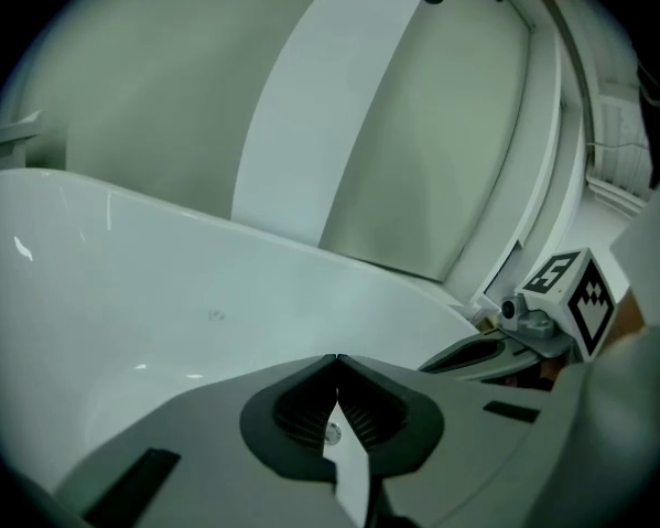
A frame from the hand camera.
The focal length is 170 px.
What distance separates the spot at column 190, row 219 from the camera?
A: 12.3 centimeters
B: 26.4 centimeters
B
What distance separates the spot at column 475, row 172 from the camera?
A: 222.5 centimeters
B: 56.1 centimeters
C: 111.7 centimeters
B
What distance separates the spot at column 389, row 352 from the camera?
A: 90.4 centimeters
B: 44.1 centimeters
B
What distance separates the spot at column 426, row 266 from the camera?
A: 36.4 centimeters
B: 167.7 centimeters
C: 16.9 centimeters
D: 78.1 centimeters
D
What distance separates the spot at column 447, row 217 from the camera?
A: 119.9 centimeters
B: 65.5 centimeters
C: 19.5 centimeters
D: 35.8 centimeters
B
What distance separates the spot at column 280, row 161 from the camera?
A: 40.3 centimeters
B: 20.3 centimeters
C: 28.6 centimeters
C
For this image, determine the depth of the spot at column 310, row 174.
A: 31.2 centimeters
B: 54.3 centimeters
A
